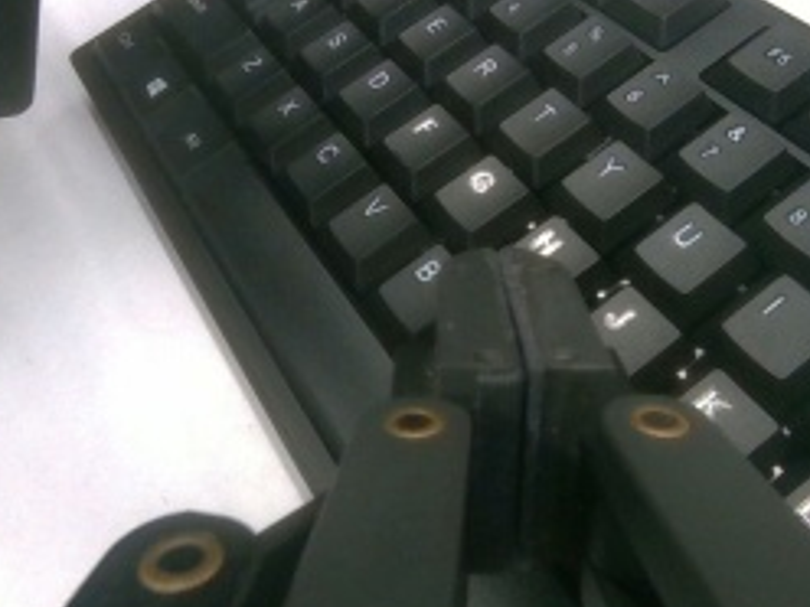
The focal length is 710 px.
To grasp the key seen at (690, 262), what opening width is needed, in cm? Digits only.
1.7
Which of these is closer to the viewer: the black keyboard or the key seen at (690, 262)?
key
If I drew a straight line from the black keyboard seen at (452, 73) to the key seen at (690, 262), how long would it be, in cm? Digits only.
6.9
